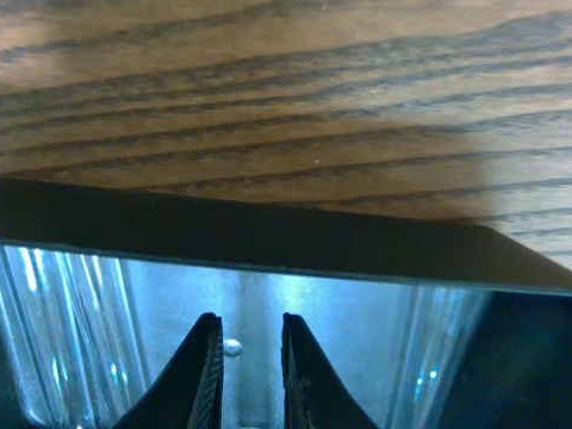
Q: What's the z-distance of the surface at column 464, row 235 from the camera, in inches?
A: 4.4
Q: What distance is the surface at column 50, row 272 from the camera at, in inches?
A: 4.8
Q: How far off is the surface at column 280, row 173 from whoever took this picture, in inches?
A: 4.4
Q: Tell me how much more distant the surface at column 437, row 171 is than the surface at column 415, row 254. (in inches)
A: 0.9
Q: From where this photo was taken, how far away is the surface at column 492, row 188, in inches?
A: 4.7
